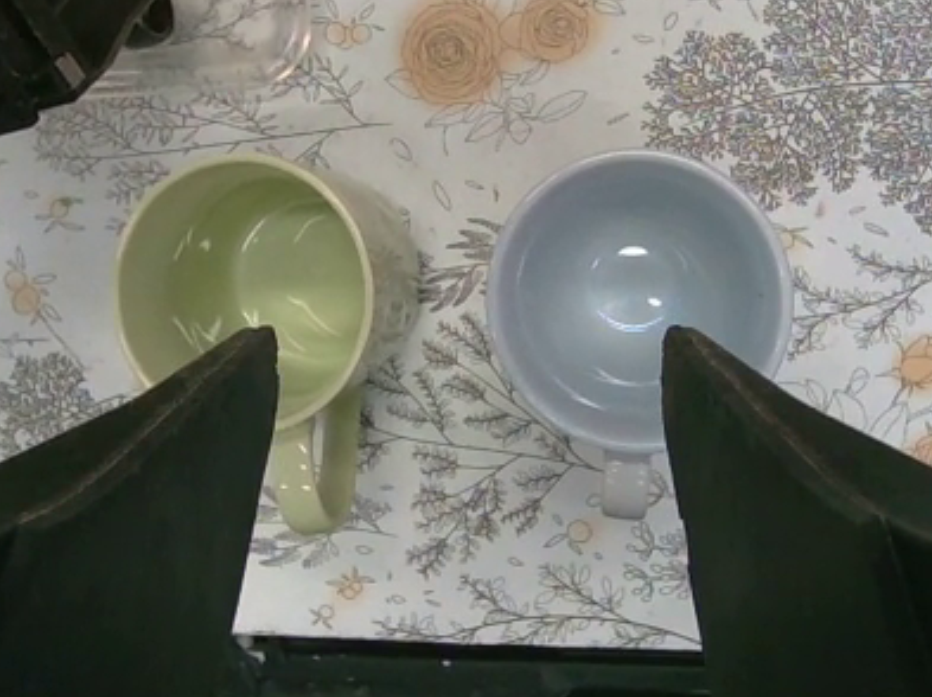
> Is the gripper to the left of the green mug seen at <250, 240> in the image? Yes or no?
no
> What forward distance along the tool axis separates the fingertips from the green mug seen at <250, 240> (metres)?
About 0.158 m.
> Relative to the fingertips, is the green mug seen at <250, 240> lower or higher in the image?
Higher.
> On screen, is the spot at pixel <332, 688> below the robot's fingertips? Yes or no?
Yes.
